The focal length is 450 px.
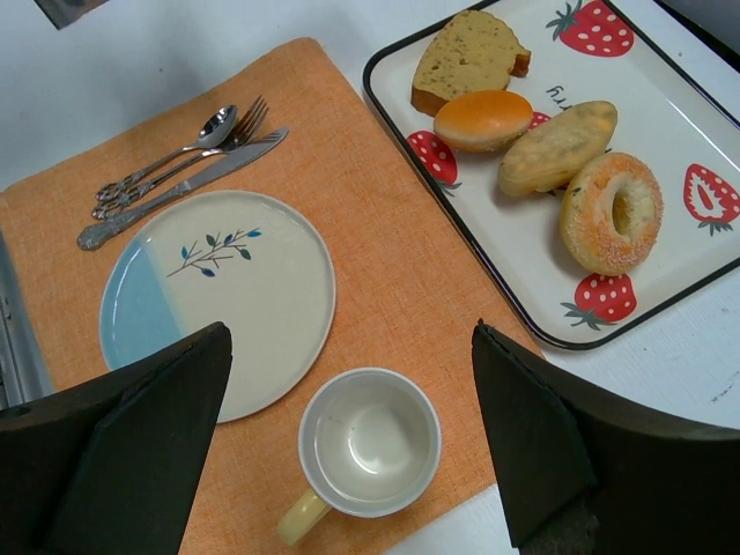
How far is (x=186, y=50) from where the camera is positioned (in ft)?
1.676

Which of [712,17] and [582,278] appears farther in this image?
[712,17]

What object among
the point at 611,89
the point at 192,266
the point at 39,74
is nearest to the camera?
the point at 192,266

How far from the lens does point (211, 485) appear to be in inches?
13.58

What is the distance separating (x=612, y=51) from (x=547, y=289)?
267 millimetres

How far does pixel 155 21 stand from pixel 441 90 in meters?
0.364

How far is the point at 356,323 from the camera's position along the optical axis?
37.8 centimetres

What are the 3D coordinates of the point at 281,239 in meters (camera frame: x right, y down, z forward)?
(-0.079, -0.040, 0.404)

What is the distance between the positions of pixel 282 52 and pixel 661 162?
1.246 ft

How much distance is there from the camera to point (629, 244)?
33.9 cm

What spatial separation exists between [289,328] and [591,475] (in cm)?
32.1

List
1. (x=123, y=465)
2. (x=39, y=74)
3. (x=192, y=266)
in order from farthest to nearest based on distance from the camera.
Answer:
(x=39, y=74) > (x=192, y=266) > (x=123, y=465)

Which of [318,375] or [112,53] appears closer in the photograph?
[318,375]

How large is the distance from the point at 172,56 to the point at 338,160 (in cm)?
25.5

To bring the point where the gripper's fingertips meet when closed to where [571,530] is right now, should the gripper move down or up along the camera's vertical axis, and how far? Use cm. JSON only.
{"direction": "down", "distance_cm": 2.7}

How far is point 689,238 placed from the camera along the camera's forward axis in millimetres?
377

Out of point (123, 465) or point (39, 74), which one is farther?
point (39, 74)

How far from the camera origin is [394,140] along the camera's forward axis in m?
0.434

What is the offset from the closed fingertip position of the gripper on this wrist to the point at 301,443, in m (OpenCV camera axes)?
(-0.033, 0.073, 0.105)

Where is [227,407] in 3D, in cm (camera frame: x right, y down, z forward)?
(-11.4, 9.8, 35.9)

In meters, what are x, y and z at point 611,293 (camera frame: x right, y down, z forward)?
(0.197, 0.007, 0.369)

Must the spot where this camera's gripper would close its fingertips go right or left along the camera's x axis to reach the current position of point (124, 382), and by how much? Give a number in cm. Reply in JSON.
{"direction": "left", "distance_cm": 4.4}

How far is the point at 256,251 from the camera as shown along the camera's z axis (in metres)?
0.403

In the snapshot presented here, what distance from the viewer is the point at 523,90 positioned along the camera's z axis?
44.4 cm

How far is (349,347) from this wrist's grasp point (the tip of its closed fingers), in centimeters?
22.5

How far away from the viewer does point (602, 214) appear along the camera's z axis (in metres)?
0.337

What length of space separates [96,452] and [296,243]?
0.334m
